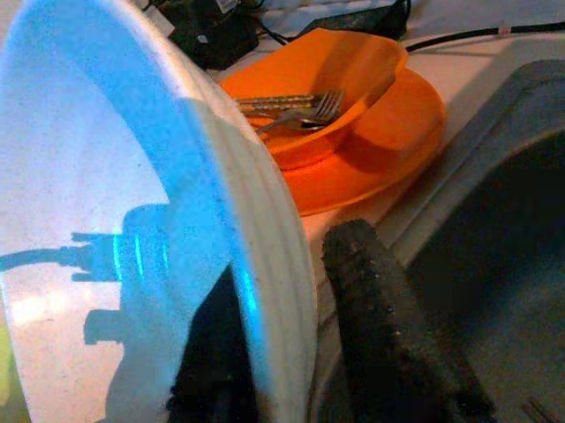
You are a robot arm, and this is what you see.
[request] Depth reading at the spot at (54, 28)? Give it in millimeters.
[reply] ~105 millimetres
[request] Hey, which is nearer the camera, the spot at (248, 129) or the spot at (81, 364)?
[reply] The spot at (248, 129)
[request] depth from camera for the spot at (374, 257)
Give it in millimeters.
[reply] ~75 millimetres
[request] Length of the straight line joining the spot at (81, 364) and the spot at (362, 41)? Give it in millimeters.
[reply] ~314 millimetres
